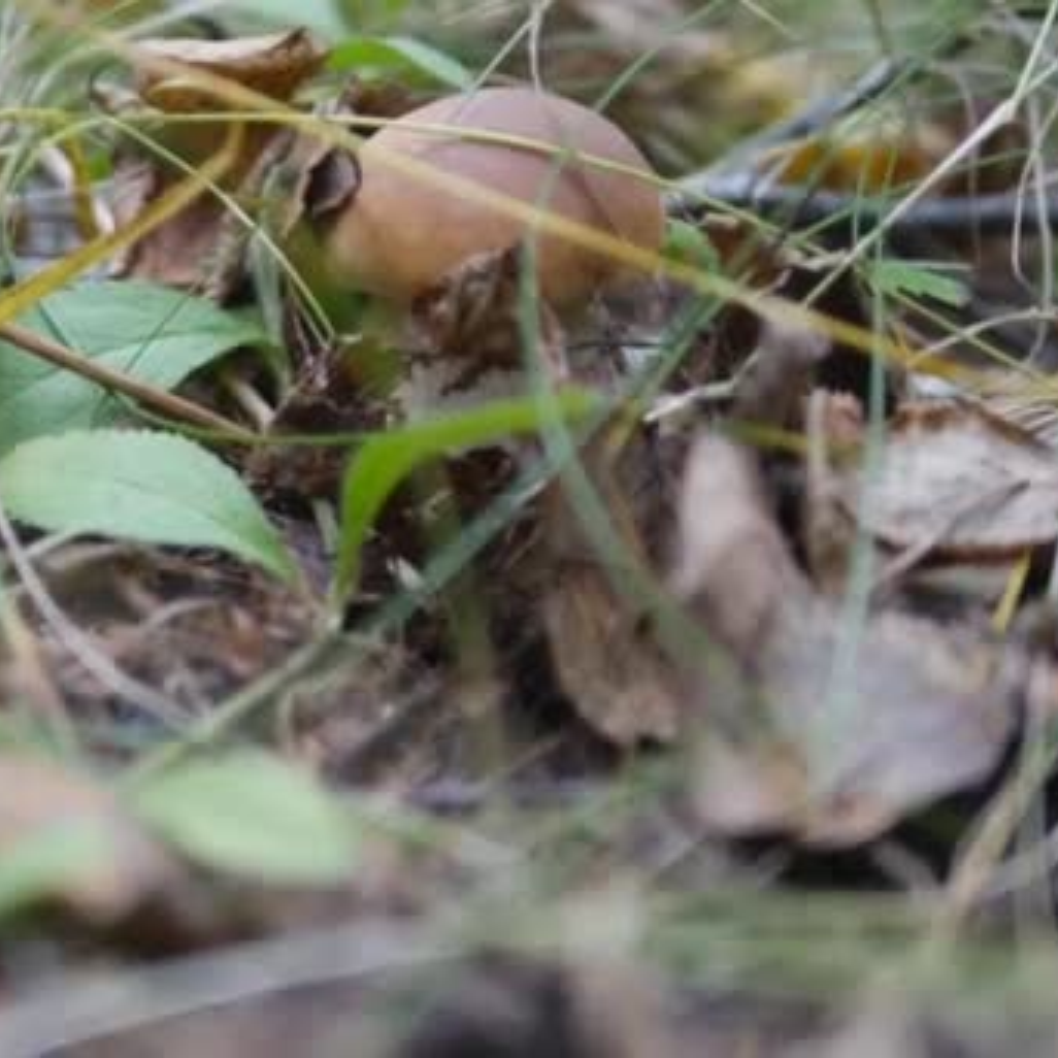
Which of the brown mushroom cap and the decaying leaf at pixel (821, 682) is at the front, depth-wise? Of the decaying leaf at pixel (821, 682) and the brown mushroom cap, the one nearer the lens is the decaying leaf.
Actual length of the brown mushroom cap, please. The true length of the brown mushroom cap, not its pixel size, is 5.0 cm.
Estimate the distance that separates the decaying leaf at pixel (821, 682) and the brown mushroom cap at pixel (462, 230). The distance separating the decaying leaf at pixel (821, 682) and the brown mushroom cap at pixel (462, 230) is roughly 11.0 cm.
